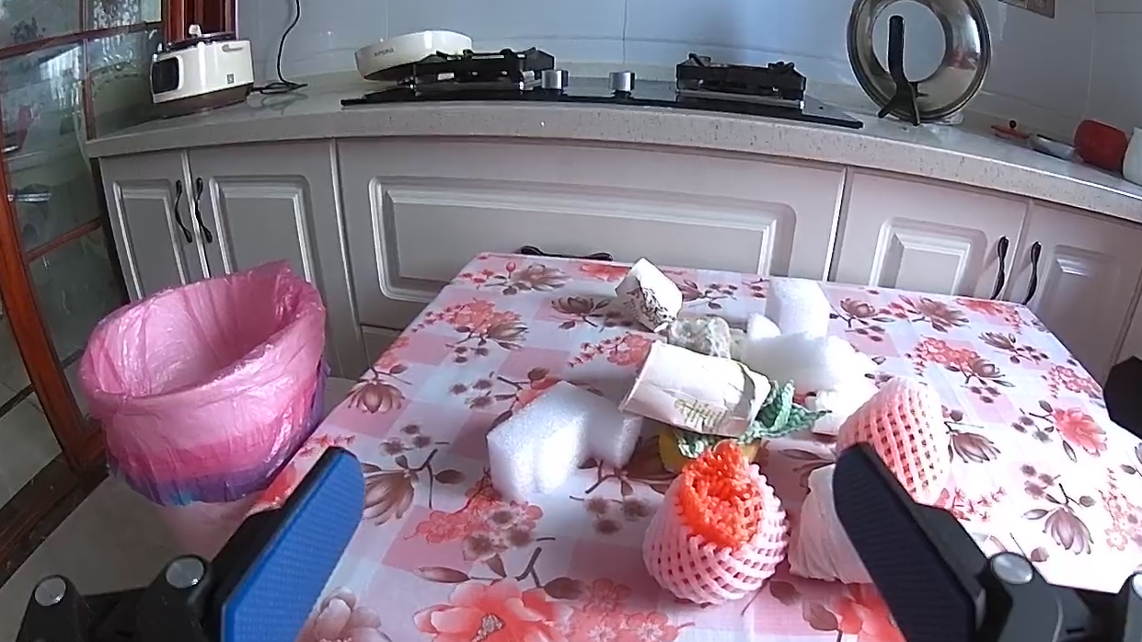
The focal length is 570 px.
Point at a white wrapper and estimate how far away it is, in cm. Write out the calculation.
Position in the image: (711, 395)
Endpoints: (637, 376), (759, 408)
Size in pixels = √((759 − 637)² + (408 − 376)²) = 126 px
Actual size ≈ 8.5 cm
Distance = focal length × actual size / size in pixels = 570 × 8.5 / 126 = 38.5 cm
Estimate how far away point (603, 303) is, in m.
0.644
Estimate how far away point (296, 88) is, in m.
1.253
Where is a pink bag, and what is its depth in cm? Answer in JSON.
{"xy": [200, 383], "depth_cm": 33.5}
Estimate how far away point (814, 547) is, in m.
0.293
